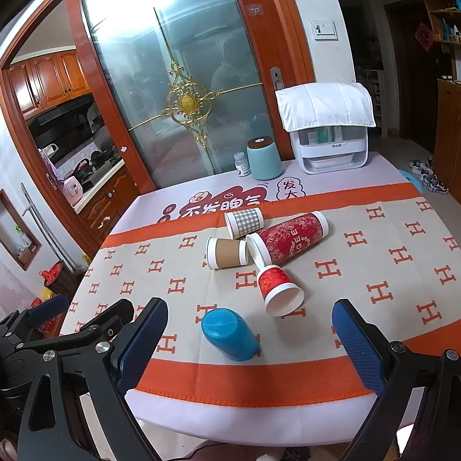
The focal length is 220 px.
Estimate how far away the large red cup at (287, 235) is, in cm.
47.9
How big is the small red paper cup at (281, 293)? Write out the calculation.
True span ≈ 10.0 cm
Opposite edges: (273, 265), (288, 313)
Span in pixels = √((288 - 273)² + (313 - 265)²) = 50 px
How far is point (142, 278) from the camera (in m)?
0.58
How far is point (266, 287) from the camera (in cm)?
39.4
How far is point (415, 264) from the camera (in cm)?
38.6
